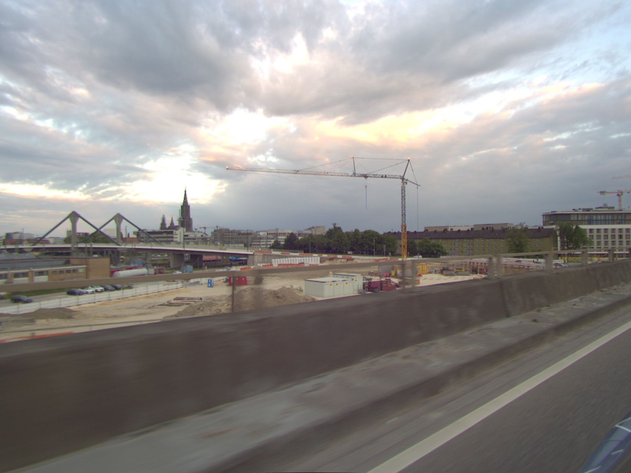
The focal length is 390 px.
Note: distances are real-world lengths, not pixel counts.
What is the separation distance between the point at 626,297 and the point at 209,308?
141ft

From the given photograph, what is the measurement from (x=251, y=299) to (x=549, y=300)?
42690mm

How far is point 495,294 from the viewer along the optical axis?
605 cm

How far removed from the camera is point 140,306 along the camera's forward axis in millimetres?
75411

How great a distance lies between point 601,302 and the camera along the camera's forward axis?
752 cm

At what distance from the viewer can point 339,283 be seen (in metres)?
73.3

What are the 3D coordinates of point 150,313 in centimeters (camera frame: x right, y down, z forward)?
(-2558, 1152, 6064)

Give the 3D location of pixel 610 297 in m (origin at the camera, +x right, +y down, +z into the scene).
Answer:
(6.19, 1.23, 8.27)

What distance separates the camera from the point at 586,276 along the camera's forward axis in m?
8.89

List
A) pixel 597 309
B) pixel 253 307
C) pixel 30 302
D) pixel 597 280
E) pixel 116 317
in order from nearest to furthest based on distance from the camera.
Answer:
pixel 597 309, pixel 597 280, pixel 253 307, pixel 116 317, pixel 30 302

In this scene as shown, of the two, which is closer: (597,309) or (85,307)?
(597,309)

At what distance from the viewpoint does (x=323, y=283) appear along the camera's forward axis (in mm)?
71404

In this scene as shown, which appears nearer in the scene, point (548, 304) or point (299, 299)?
point (548, 304)

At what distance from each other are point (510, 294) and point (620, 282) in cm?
628

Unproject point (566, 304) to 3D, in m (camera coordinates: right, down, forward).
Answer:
(4.57, 1.21, 7.19)

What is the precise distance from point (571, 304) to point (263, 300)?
1646 inches

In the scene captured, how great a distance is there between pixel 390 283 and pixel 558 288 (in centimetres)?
7358

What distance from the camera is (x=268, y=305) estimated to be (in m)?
46.9

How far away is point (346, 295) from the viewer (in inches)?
2874

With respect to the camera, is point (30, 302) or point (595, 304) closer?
point (595, 304)

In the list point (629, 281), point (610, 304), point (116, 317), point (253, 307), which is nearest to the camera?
point (610, 304)

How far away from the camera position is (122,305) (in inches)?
3078

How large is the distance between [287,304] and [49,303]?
55.9 meters
